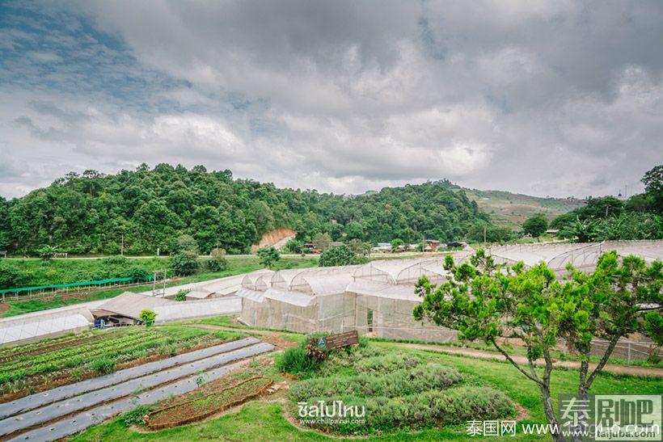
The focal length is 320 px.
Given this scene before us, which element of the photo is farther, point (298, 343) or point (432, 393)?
point (298, 343)

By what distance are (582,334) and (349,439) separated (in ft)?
18.3

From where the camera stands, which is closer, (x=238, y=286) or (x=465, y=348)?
(x=465, y=348)

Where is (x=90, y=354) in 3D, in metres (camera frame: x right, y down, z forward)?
(-11.39, 6.32, 15.30)

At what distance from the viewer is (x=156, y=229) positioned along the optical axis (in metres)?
61.3

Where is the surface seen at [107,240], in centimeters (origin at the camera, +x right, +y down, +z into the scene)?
(-3949, 342, 5684)

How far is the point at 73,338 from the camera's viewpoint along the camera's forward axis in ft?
66.7

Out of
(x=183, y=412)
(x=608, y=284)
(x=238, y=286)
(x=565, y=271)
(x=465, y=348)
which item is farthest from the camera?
(x=238, y=286)

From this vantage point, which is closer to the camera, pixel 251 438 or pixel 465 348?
pixel 251 438

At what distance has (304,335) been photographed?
16.8 metres

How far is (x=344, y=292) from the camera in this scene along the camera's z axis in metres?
19.0

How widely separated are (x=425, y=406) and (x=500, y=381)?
3.54m

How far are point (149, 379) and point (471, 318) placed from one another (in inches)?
454

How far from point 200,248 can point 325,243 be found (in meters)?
28.1

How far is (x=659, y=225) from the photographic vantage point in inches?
1340

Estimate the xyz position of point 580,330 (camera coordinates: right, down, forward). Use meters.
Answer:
(4.21, 1.85, 5.47)

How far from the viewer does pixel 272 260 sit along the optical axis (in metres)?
59.1

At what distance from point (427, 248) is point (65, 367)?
75.0 metres

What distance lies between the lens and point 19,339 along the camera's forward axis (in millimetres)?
21594

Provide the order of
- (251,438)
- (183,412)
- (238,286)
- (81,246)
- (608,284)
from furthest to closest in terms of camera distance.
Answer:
(81,246)
(238,286)
(183,412)
(251,438)
(608,284)

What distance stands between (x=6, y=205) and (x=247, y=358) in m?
69.0

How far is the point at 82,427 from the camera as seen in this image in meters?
8.62

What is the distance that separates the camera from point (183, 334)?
59.3 feet
